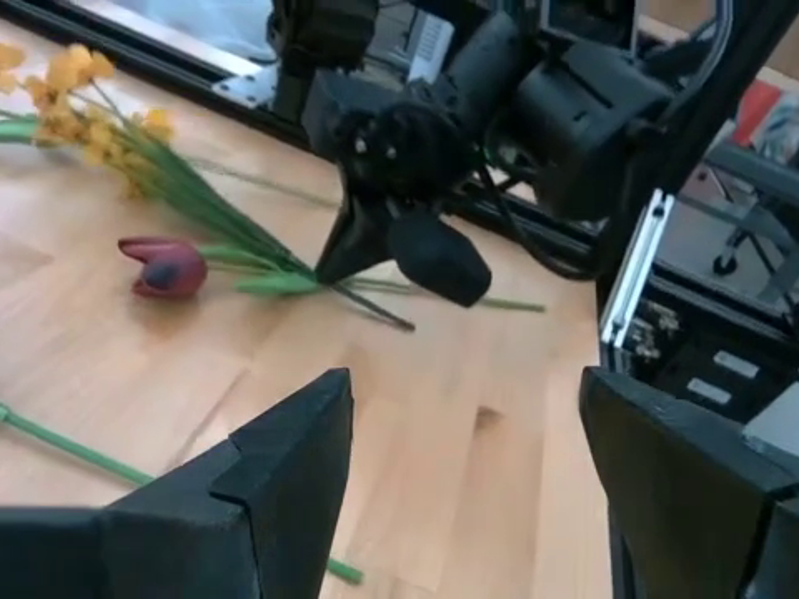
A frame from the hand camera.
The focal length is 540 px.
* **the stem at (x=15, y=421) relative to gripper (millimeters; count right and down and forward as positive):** -192, +77, +113
